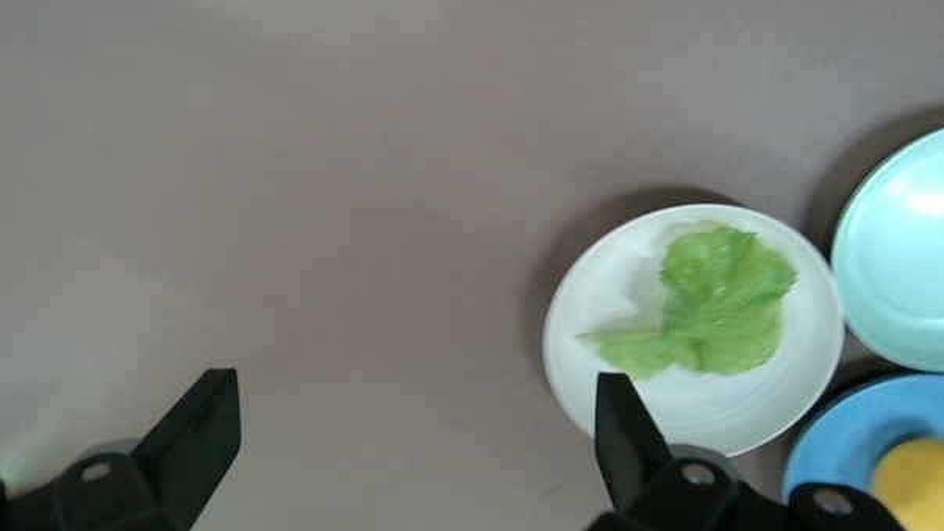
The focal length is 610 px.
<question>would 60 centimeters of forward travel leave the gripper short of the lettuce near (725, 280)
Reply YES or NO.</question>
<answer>NO.</answer>
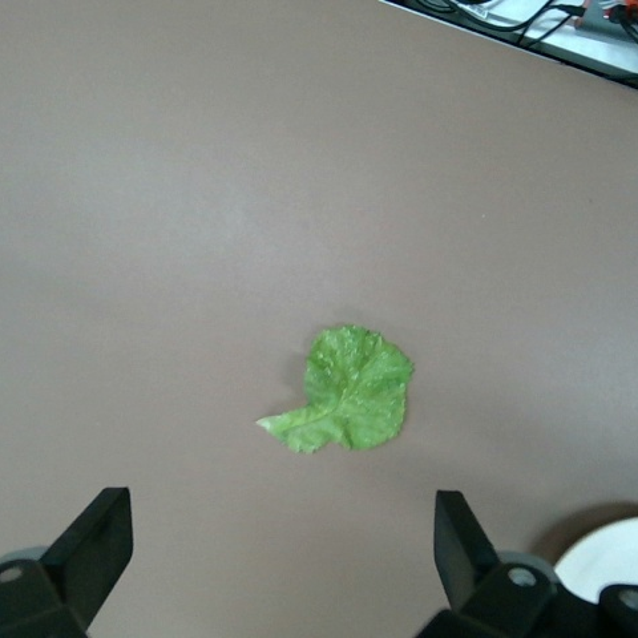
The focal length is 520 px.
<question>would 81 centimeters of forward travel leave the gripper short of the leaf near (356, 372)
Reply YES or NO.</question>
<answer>NO.</answer>
